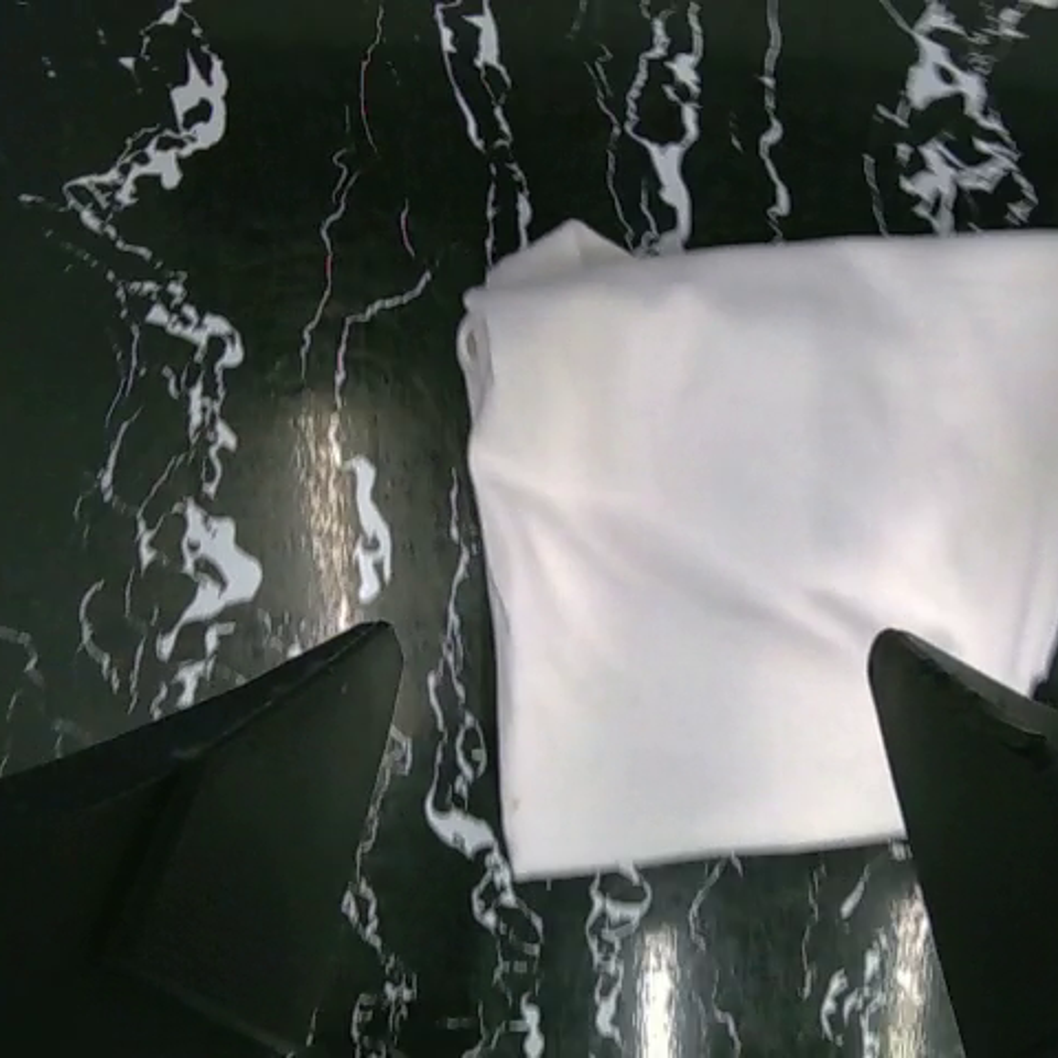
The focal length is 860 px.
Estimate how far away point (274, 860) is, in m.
0.099
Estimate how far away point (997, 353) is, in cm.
29.7
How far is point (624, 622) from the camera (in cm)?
29.8
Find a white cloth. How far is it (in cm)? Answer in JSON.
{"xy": [757, 457], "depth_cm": 29.0}
